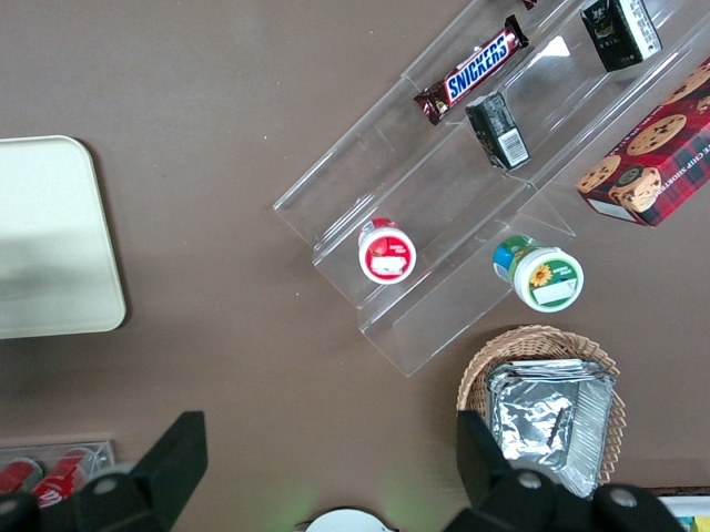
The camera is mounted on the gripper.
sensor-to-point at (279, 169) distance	54.4 centimetres.
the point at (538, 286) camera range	36.4 centimetres.
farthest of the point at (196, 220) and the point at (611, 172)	The point at (196, 220).
